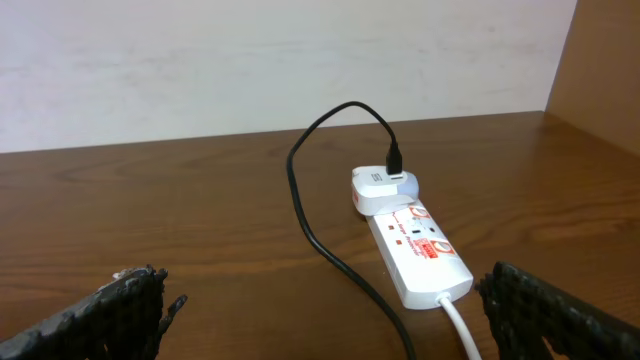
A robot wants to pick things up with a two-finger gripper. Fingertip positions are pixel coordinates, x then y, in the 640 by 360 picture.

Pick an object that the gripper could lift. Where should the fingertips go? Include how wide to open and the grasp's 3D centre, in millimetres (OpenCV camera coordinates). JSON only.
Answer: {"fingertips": [[297, 243], [324, 233]], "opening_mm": 34, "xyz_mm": [-6, 66, 358]}

